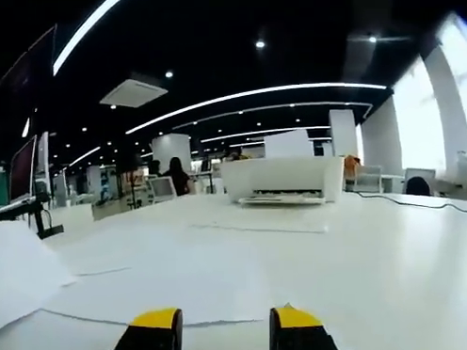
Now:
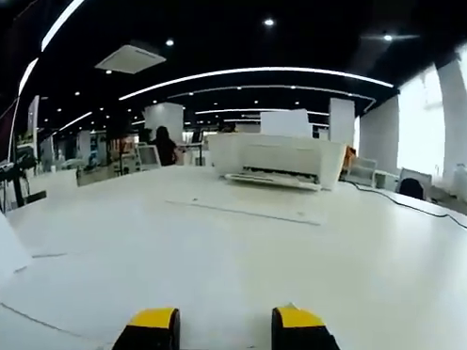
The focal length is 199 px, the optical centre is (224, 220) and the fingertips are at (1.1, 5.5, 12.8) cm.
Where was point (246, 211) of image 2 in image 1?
[258, 230]
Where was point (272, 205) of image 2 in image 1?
[282, 223]
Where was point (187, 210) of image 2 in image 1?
[207, 232]
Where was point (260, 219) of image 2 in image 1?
[271, 235]
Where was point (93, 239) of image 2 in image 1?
[127, 260]
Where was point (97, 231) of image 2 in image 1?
[129, 254]
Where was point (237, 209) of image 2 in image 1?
[251, 229]
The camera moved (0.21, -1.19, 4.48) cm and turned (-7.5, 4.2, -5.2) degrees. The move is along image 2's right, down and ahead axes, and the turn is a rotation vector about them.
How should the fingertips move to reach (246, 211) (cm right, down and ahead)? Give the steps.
Same point in image 1: (258, 230)
Lens distortion: small
Without the rotation = (258, 230) rotated by (7.5, -4.2, 5.2) degrees = (243, 206)
Parallax in y = 206 - 211 = -5 px, too small to triangulate
Estimated depth ≈ 33.3 cm
Right of the camera = (x - centre x) × depth / focal length = (246 - 224) × 33.3 / 199 = 3.7 cm
Down from the camera = (y - centre y) × depth / focal length = (211 - 220) × 33.3 / 199 = -1.5 cm
Offset = (right, down, depth) - fingertips = (3.7, -1.5, 33.3) - (1.1, 5.5, 12.8) = (2.6, -7.0, 20.5) cm
Would the fingertips close on that exact spot? no
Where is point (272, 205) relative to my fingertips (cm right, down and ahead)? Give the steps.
Same point in image 1: (282, 223)
Lens distortion: small
Without the rotation = (282, 223) rotated by (7.5, -4.2, 5.2) degrees = (267, 202)
Parallax in x = 267 - 272 = -5 px, too small to triangulate
Estimated depth ≈ 37.0 cm
Right of the camera ≈ 9.1 cm
Down from the camera ≈ -2.8 cm
Offset = (right, down, depth) - fingertips = (9.1, -2.8, 37.0) - (1.1, 5.5, 12.8) = (8.0, -8.3, 24.2) cm
Would the fingertips close on that exact spot? no
